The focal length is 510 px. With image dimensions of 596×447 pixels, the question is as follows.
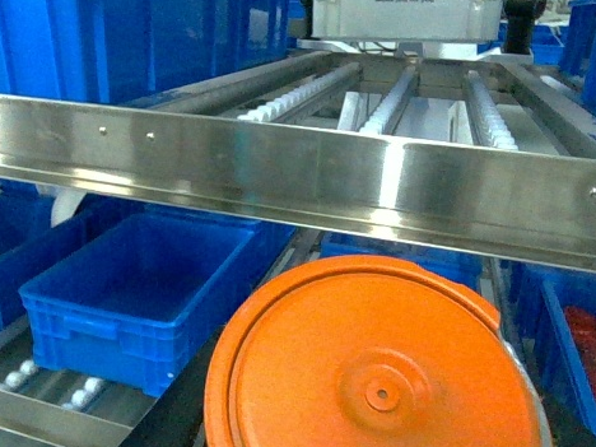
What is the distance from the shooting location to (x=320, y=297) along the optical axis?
0.237ft

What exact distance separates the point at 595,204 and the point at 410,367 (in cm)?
44.2

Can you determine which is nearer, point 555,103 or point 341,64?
point 555,103

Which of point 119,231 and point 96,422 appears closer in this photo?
point 96,422

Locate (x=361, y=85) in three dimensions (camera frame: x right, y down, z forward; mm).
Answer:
(160, -355, 1314)

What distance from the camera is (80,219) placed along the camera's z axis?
1.266 metres

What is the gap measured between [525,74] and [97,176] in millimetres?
867

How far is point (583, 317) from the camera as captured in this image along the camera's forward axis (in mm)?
1028

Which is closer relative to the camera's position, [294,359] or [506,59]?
[294,359]

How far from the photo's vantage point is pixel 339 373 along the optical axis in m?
0.067

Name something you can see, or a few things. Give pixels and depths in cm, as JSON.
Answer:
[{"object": "orange cap", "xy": [377, 394], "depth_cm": 6.7}]

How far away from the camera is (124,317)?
33.89 inches

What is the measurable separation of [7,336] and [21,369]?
0.332 feet

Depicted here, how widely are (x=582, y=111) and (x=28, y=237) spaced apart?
4.376 ft

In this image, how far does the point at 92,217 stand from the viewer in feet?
4.315

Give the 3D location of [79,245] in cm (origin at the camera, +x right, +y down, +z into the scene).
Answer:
(-55.6, 5.5, 127.6)

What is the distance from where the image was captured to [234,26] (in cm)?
89.5

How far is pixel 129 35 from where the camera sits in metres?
0.595
